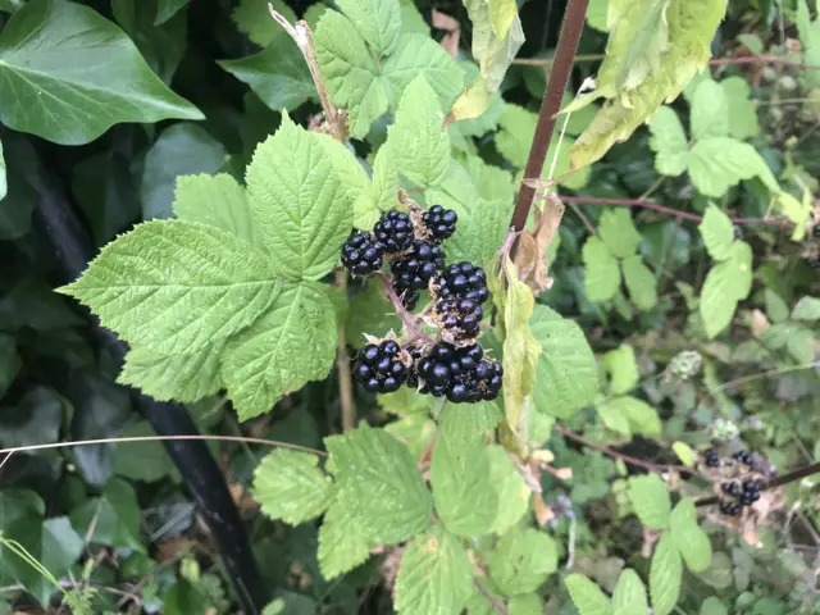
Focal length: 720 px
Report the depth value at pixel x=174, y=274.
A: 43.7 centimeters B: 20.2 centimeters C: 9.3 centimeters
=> B
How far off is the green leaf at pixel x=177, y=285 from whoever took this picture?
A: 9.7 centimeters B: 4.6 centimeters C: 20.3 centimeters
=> C
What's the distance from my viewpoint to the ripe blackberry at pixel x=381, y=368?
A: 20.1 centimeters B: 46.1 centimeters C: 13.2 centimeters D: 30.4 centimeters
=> A
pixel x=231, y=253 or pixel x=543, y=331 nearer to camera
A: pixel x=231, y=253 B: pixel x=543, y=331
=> A
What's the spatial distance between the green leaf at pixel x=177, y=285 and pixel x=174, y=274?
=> 0.3 centimeters
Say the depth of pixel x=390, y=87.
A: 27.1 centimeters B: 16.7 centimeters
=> A
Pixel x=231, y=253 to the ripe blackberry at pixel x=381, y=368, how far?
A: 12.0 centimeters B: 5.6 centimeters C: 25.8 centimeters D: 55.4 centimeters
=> B
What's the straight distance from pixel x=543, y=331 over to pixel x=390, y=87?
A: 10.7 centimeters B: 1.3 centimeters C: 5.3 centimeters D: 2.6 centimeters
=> A
